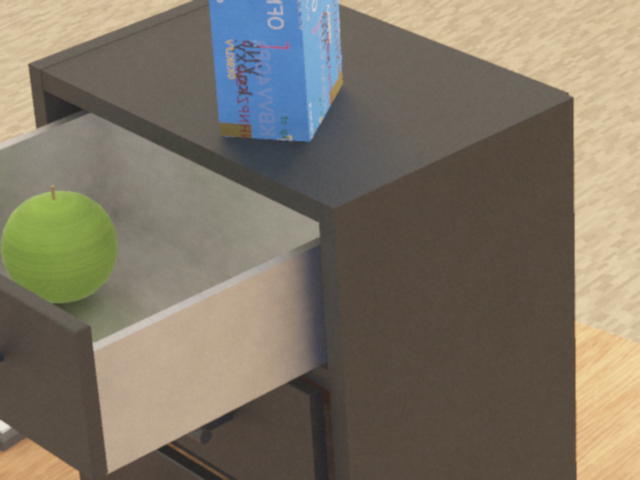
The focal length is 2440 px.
depth reading for the surface at [368, 110] = 1.67 metres
the surface at [102, 386] distance from lens = 1.50 metres
viewer distance to the surface at [301, 116] = 1.63 metres
